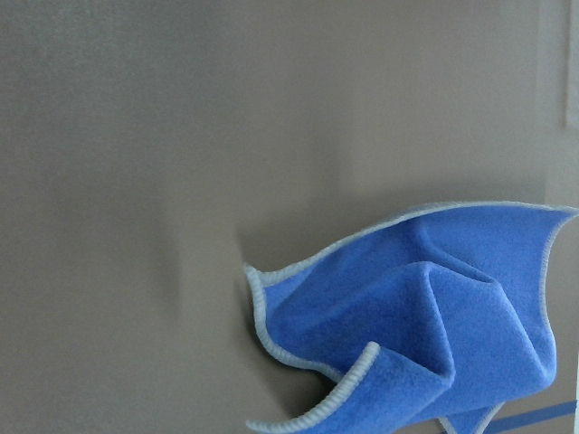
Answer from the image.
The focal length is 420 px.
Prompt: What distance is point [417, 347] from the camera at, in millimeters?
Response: 213 millimeters.

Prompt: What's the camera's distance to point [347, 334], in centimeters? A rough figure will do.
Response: 23 centimeters.

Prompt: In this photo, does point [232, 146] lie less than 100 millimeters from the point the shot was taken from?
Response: No.

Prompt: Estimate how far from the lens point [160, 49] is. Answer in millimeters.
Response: 199 millimeters.

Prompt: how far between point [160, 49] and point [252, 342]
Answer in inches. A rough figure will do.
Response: 6 inches.

